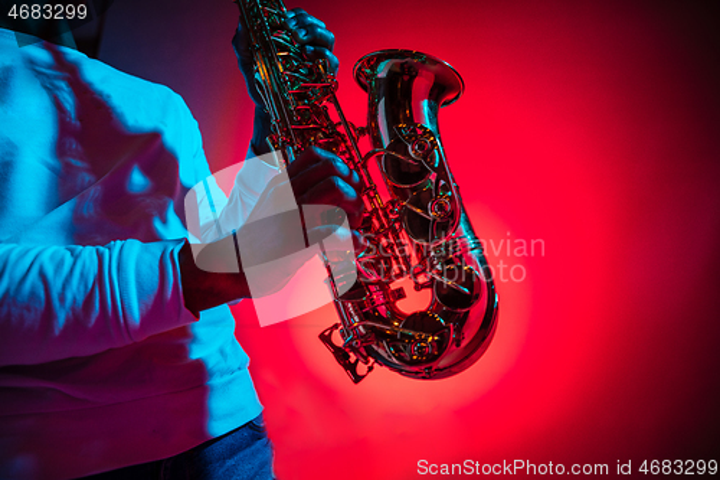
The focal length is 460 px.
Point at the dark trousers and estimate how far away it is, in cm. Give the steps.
Pixel: (210, 460)
Edge pixels: (84, 479), (271, 449)
Span in pixels = sqrt((271 - 84)^2 + (479 - 449)^2) = 189 px
Physical span ≈ 22.0 cm
Distance from the camera = focal length * physical span / span in pixels = 460 * 22.0 / 189 = 53.5 cm
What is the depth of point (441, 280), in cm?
62.5
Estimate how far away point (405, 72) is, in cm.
70.0
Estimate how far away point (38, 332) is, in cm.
38.4
